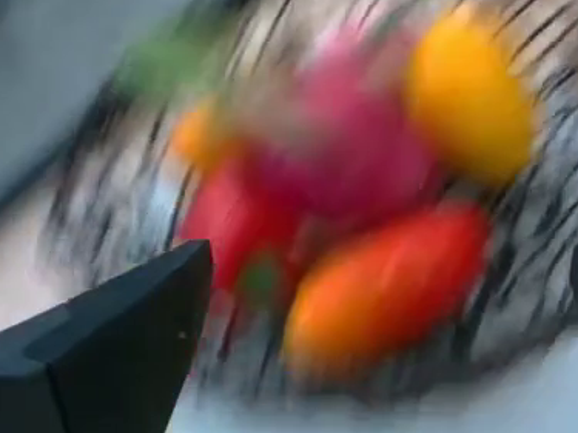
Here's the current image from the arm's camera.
**How wide does the hand have to open to take the fruit at (387, 285)?**
2.3 in

**Quick question, how long is the fruit at (387, 285)?**
4.7 in

**What's the depth to the fruit at (387, 285)?**
9.7 in

